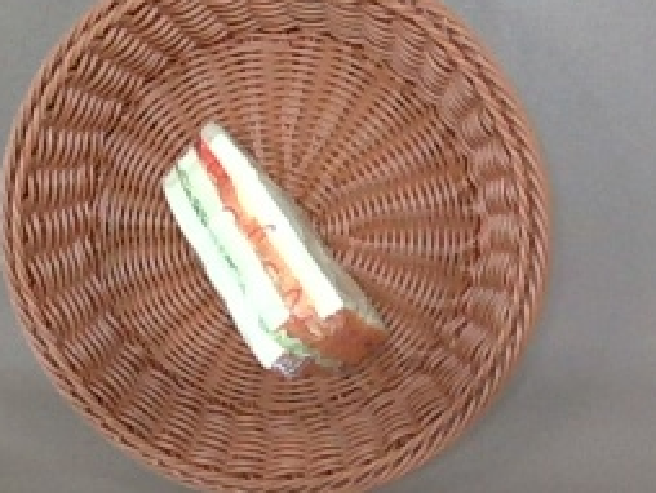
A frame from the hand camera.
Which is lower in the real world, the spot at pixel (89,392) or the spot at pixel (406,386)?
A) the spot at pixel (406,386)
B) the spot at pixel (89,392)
A)
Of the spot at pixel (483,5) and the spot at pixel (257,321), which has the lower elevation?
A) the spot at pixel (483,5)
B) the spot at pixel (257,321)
A)
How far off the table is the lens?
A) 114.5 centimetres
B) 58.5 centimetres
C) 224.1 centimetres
B)
